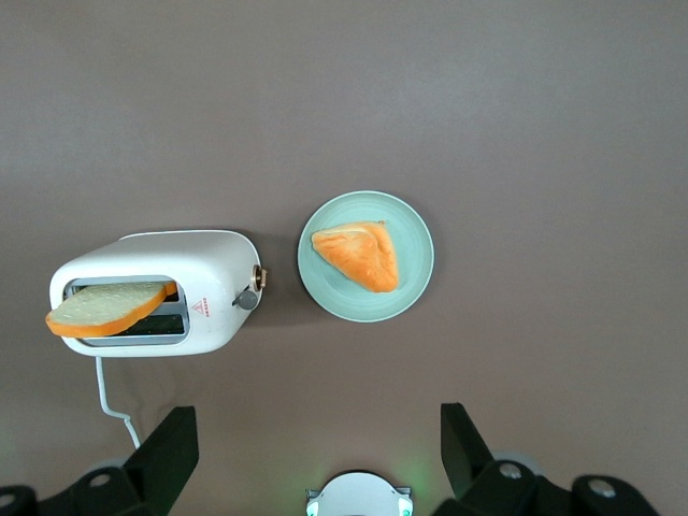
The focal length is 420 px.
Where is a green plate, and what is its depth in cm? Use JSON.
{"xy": [415, 282], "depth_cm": 62.6}
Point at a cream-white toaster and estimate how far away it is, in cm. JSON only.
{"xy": [220, 290], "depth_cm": 48.7}
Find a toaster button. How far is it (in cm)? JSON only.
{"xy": [247, 300], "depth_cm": 50.6}
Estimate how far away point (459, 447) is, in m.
0.113
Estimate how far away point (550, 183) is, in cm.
59.6
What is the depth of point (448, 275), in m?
0.636
